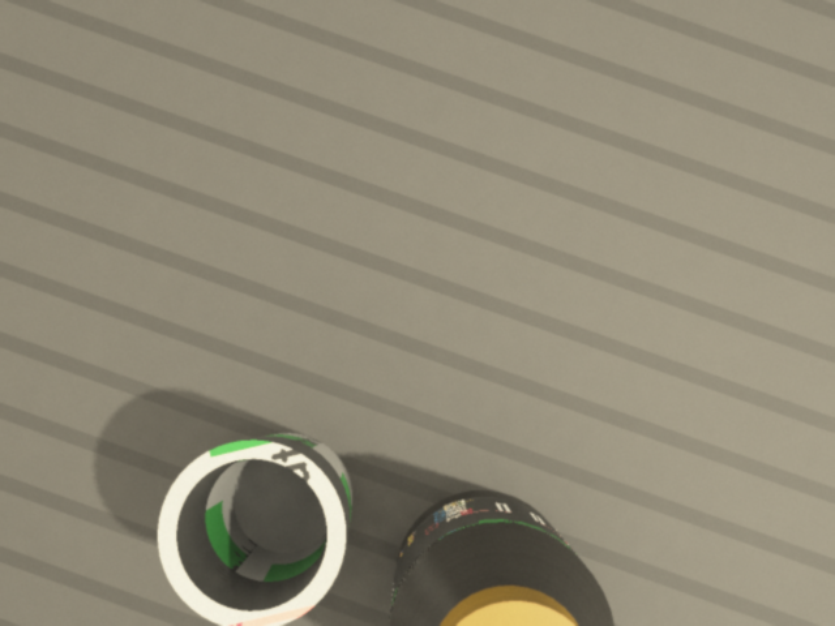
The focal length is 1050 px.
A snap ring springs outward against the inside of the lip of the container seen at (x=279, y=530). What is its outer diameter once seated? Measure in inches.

1.2

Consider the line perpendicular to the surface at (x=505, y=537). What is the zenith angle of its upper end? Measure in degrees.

62

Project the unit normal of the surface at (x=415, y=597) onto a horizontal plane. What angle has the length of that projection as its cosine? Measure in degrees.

28

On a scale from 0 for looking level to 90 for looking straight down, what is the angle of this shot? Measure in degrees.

87

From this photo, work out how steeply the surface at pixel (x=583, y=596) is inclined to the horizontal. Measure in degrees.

63

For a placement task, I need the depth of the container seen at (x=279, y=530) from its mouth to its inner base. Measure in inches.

2.2

